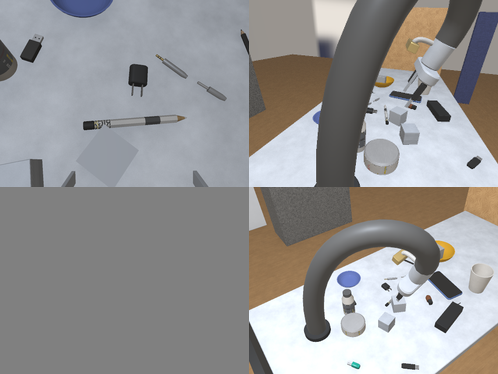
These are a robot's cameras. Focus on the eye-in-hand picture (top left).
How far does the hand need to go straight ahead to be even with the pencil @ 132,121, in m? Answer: ~0.091 metres
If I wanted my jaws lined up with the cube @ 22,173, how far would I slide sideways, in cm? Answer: 10.4 centimetres left
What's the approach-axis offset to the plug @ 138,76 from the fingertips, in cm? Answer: ~11.0 centimetres
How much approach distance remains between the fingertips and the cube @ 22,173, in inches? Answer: ~0.9 inches
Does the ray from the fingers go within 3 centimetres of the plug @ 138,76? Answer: no
